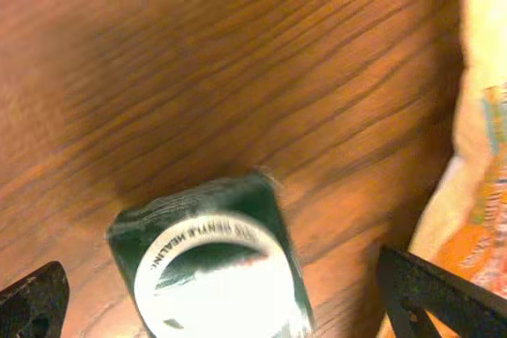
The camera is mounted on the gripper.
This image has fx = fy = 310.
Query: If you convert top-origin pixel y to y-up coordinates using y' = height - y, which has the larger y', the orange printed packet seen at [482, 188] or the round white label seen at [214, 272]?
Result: the orange printed packet
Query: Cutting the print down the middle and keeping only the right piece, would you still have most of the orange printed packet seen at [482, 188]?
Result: yes
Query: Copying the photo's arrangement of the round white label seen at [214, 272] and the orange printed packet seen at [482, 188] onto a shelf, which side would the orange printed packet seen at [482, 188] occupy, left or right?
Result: right
